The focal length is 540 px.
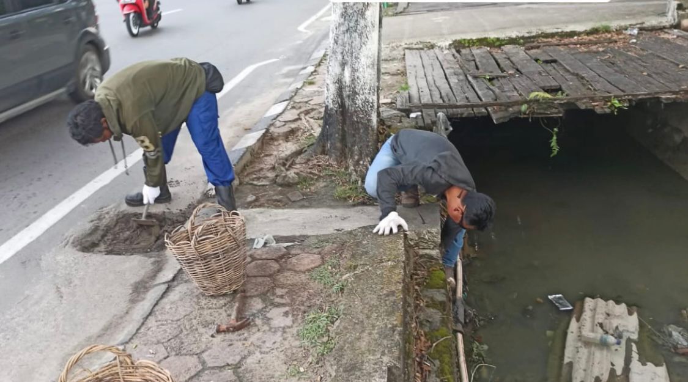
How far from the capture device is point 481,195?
329 cm

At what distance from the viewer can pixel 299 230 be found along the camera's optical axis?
395cm

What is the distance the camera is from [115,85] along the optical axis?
349 centimetres

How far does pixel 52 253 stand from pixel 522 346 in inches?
144

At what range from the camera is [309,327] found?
2.94m

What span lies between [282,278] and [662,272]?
368cm

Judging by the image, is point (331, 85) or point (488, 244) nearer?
point (331, 85)

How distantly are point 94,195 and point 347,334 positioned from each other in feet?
10.3

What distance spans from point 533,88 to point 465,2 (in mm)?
6949

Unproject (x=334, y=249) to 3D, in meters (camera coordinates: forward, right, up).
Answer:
(3.62, -0.07, -0.39)

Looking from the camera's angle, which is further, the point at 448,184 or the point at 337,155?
the point at 337,155

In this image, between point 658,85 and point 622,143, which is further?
point 622,143

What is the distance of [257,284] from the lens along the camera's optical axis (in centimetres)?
337

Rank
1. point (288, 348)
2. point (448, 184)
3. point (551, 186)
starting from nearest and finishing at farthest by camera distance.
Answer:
point (288, 348) → point (448, 184) → point (551, 186)

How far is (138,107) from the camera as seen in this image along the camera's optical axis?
3539 mm

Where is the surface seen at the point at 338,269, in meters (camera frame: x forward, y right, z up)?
(3.40, -0.03, -0.49)

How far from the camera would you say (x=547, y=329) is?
14.4 ft

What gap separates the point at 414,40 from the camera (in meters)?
8.63

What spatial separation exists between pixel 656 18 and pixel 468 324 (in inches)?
244

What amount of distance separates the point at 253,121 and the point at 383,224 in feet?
11.5

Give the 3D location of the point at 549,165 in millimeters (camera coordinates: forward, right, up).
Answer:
(7289, 2769, 346)

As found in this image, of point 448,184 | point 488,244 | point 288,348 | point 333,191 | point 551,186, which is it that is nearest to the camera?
point 288,348

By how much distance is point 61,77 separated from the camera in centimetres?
622
